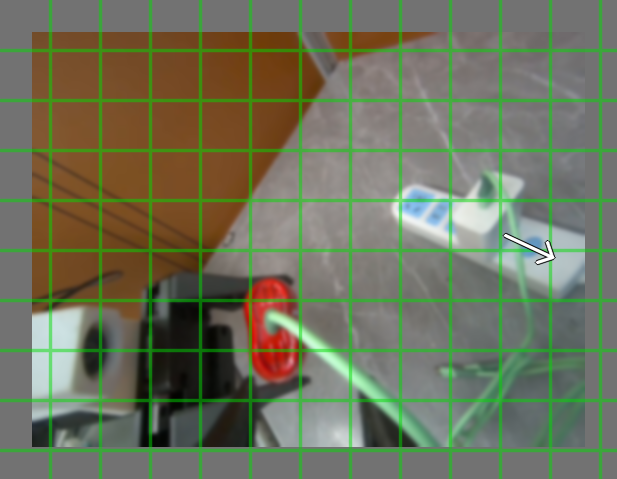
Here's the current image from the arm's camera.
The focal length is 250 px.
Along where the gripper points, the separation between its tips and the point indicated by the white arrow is 5 in.
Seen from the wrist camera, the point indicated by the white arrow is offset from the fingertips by 8 in to the right.
